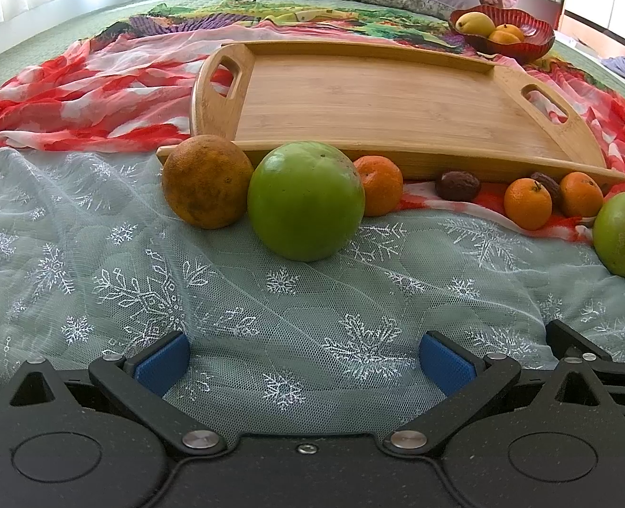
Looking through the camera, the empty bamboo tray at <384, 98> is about 29.4 cm away.
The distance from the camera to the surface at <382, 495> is 4.6 cm.
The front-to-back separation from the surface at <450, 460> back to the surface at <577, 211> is 14.7 cm.
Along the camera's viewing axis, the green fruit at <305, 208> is 15.2 cm out.
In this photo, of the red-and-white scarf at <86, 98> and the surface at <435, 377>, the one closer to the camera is the surface at <435, 377>.
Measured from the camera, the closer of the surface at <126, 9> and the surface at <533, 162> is the surface at <533, 162>.
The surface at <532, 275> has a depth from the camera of 17.4 cm.
